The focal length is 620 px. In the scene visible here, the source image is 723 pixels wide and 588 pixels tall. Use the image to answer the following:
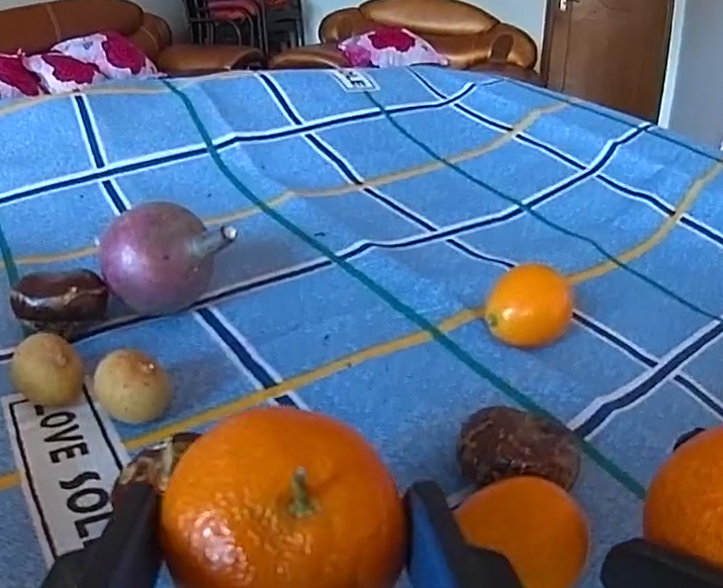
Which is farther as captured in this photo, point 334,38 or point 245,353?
point 334,38

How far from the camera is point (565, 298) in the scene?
258mm

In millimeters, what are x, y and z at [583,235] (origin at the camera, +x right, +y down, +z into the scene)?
(142, -38, 374)

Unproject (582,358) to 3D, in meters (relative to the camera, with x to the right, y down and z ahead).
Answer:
(0.098, 0.027, 0.259)

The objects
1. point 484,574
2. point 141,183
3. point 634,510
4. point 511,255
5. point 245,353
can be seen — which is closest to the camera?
point 484,574

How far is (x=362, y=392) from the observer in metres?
0.23

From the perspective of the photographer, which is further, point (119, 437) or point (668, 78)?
point (668, 78)

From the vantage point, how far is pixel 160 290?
0.24 metres

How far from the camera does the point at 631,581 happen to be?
0.388 ft

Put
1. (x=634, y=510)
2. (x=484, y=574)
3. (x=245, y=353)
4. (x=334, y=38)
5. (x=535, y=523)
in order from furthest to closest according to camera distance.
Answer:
1. (x=334, y=38)
2. (x=245, y=353)
3. (x=634, y=510)
4. (x=535, y=523)
5. (x=484, y=574)

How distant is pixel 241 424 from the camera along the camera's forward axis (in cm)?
10.9

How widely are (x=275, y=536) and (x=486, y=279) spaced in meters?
0.23

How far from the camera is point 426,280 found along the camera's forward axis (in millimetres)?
298

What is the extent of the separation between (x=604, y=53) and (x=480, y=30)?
998 mm

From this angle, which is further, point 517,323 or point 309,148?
point 309,148

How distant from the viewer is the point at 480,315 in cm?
27.9

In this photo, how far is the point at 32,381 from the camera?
0.19m

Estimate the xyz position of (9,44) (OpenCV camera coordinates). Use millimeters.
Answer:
(-1573, -1197, 2355)

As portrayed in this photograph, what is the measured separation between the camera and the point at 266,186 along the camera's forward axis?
1.283 ft

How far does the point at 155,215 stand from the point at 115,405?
0.09m

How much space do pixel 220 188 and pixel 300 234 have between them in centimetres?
8.1

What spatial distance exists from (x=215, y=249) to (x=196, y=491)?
0.531ft

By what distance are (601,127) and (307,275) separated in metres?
0.30
